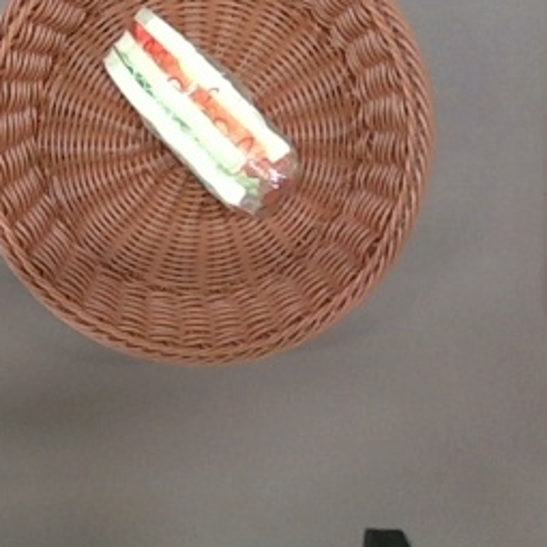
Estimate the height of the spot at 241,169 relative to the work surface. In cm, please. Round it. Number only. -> 13
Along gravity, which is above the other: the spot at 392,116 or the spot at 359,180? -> spot at 392,116
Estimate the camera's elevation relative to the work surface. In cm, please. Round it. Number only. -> 59
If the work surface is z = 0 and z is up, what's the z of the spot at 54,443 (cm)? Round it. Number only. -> 0
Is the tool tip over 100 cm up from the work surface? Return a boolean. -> false
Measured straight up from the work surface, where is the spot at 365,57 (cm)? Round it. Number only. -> 3
